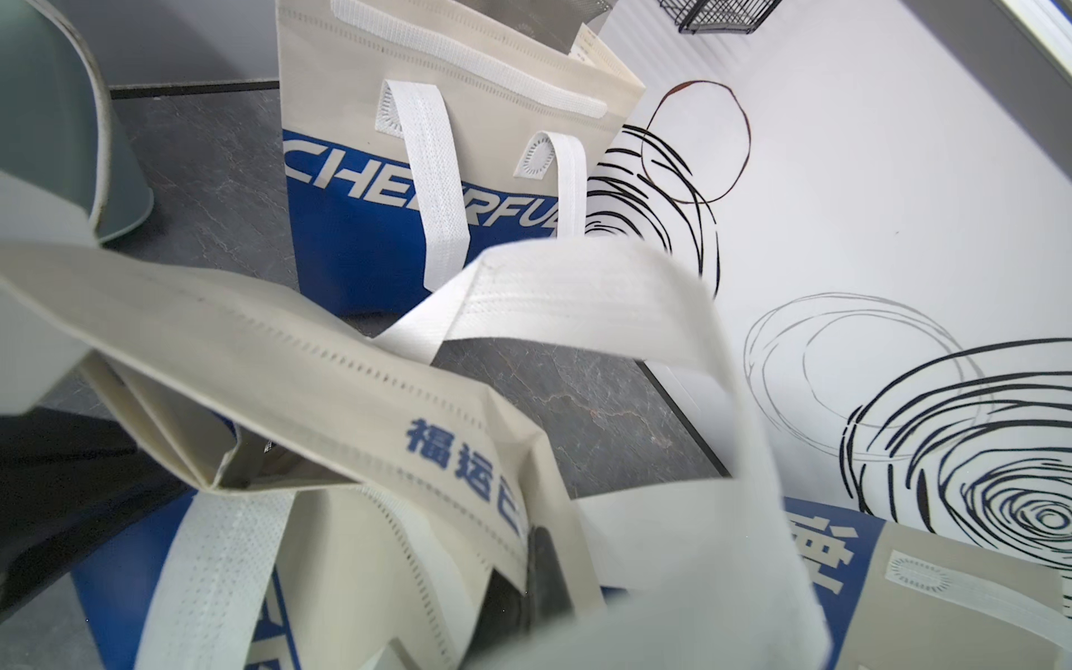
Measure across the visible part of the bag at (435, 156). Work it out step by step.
Actual size ~ 19.2 cm
Edges: (285, 156), (599, 156)
Apparent size = 599 - 285 = 314 px
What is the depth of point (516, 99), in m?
0.208
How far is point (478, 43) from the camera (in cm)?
18.3
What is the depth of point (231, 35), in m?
0.433
